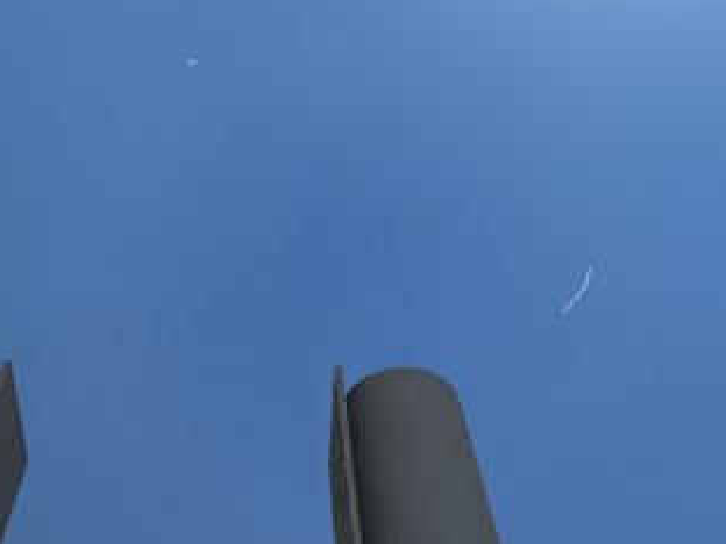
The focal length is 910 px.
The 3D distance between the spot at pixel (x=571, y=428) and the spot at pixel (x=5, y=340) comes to 134 millimetres.
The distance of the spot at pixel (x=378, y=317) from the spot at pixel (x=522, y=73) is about 62 millimetres.
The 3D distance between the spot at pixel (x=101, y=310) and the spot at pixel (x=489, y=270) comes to 90 millimetres.
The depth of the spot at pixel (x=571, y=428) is 212 millimetres.
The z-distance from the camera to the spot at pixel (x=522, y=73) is 200 millimetres.
